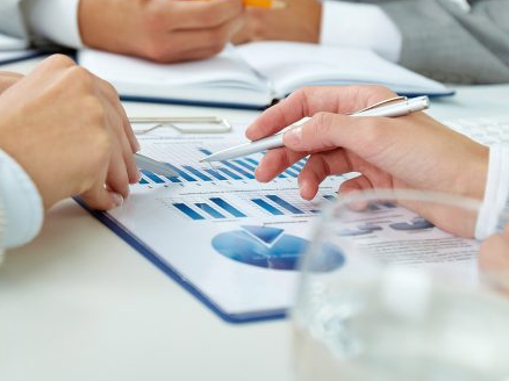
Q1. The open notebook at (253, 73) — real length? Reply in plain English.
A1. I'd say 27.0 centimetres.

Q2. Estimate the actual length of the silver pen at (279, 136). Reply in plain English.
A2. I make the silver pen at (279, 136) about 12.9 centimetres.

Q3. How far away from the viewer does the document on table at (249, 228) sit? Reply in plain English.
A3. 74.6 centimetres.

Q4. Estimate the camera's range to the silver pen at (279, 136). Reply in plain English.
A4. Its depth is about 82.9 centimetres.

